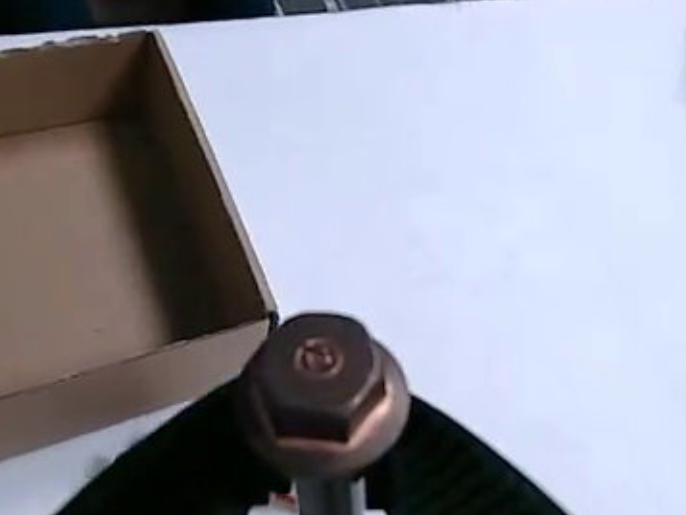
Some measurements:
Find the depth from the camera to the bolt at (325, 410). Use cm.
10.6 cm
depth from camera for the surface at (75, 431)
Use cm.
32.3 cm
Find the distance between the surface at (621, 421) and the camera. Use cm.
37.8 cm
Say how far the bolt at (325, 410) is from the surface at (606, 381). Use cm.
30.9 cm
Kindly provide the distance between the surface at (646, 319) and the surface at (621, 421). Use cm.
5.9 cm
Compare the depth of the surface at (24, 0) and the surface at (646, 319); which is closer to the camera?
the surface at (646, 319)
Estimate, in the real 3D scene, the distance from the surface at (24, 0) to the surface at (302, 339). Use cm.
107.4 cm
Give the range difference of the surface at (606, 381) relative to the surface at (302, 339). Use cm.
27.6 cm
